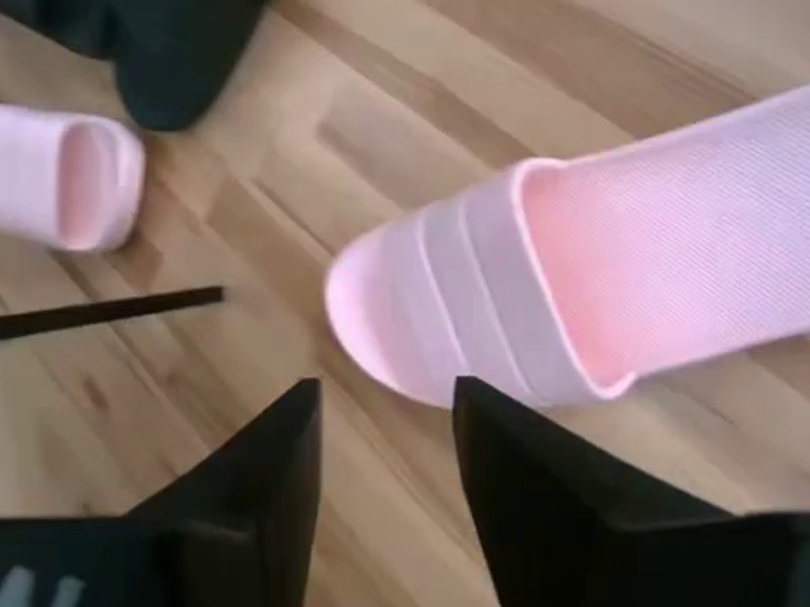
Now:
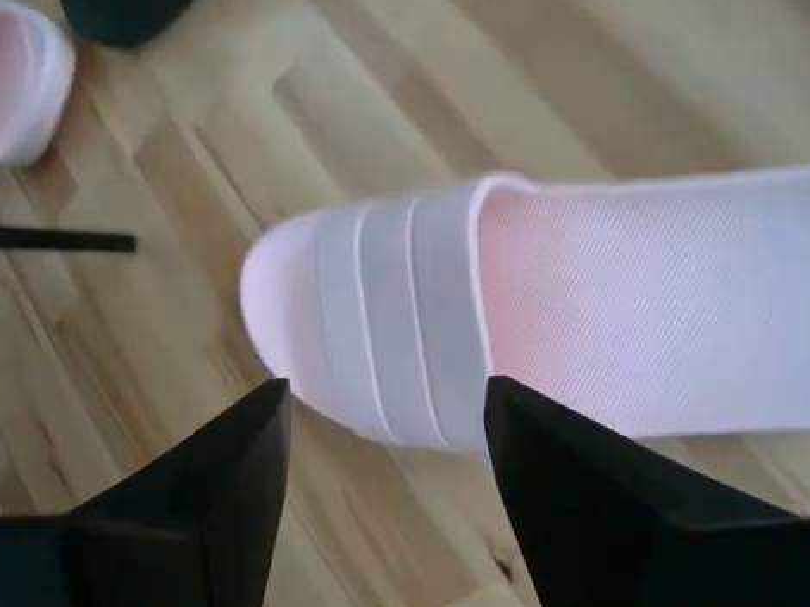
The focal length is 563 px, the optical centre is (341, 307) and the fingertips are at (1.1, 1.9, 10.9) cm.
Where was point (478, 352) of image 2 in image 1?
[548, 315]
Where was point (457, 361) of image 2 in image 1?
[532, 328]
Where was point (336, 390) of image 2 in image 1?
[431, 378]
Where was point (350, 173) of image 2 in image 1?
[401, 188]
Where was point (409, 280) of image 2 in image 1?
[474, 266]
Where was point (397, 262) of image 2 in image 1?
[460, 254]
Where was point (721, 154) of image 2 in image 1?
[726, 95]
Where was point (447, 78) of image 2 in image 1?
[467, 89]
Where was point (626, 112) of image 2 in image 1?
[632, 80]
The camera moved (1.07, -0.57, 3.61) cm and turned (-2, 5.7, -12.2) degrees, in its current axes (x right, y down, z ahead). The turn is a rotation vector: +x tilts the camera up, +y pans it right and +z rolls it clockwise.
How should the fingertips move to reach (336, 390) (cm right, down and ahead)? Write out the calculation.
In image 1: (431, 378)
Lens distortion: small
With the camera's turn undone = (431, 378) rotated by (2, -5.7, 12.2) degrees = (360, 369)
Shift in x = 360 - 336 = 24 px
Pixels from centre = 360 - 341 = 19 px
Depth = (focal length · move right - pixels from centre · move ahead) / shift = (563 · 1.07 - 19 · 3.61) / 24 = (602.41 - 68.59) / 24 = 533.82 / 24 = 22.2 cm
Right of the camera = (x - centre x) · depth / focal length = (336 - 341) · 22.2 / 563 = -0.2 cm
Down from the camera = (y - centre y) · depth / focal length = (390 - 307) · 22.2 / 563 = 3.3 cm
From the fingertips = (right, down, depth) - fingertips = (-0.2, 3.3, 22.2) - (1.1, 1.9, 10.9) = (-1.3, 1.4, 11.3) cm
Would closing now pinch that exact spot? no
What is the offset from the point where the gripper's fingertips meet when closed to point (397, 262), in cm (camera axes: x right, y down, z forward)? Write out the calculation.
In image 1: (460, 254)
Lens distortion: small
With the camera's turn undone = (460, 254) rotated by (2, -5.7, 12.2) degrees = (414, 255)
Shift in x = 414 - 397 = 17 px
Pixels from centre = 414 - 341 = 73 px
Depth = (focal length · move right - pixels from centre · move ahead) / shift = (563 · 1.07 - 73 · 3.61) / 17 = (602.41 - 263.53) / 17 = 338.88 / 17 = 19.9 cm
Right of the camera = (x - centre x) · depth / focal length = (397 - 341) · 19.9 / 563 = 2.0 cm
Down from the camera = (y - centre y) · depth / focal length = (262 - 307) · 19.9 / 563 = -1.6 cm
From the fingertips = (right, down, depth) - fingertips = (2.0, -1.6, 19.9) - (1.1, 1.9, 10.9) = (0.9, -3.5, 9.0) cm
Would closing now pinch that exact spot? no
